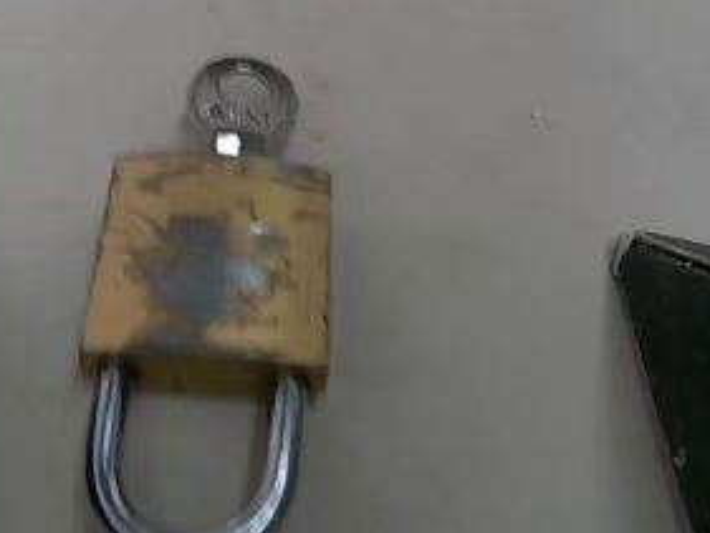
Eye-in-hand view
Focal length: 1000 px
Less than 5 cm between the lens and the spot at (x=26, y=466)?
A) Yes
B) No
B) No
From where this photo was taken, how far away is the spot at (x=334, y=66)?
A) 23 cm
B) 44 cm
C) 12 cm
C) 12 cm
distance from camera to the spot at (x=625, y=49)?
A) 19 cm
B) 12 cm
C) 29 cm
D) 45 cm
B) 12 cm
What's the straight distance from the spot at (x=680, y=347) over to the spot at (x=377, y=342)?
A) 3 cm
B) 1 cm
A) 3 cm
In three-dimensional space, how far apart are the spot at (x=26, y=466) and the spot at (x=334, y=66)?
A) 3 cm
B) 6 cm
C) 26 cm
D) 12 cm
B) 6 cm
